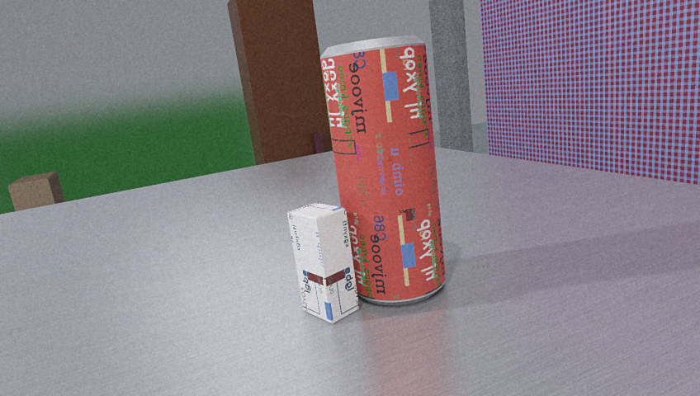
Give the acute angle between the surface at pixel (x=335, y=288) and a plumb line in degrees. 0
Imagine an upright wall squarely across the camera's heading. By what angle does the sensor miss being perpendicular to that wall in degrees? 76
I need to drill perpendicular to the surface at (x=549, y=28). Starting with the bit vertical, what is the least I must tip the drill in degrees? 90
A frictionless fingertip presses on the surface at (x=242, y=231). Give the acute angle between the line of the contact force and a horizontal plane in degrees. 90
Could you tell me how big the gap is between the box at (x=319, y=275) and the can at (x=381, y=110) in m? 0.005
